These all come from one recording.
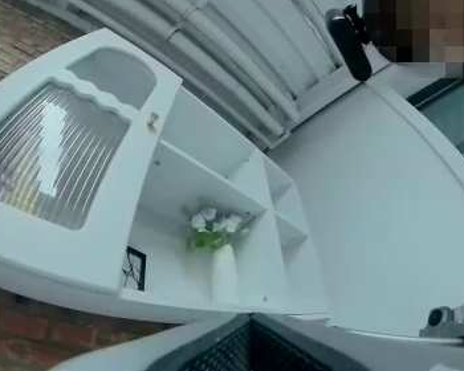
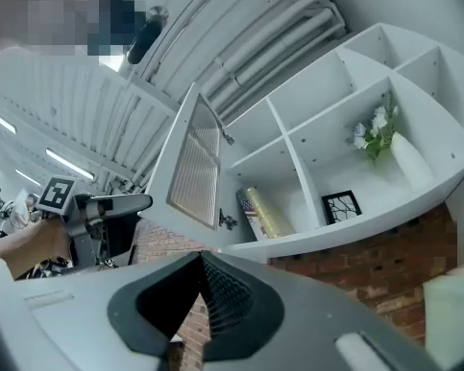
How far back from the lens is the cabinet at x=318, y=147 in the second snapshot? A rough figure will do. 20 in.
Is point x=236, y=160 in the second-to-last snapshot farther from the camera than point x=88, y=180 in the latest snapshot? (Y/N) N.
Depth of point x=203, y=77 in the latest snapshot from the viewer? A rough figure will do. 52 in.
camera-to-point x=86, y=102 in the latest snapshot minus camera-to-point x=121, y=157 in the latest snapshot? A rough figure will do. -38 in.
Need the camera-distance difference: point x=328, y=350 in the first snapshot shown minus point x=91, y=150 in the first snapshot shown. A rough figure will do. -9 in.
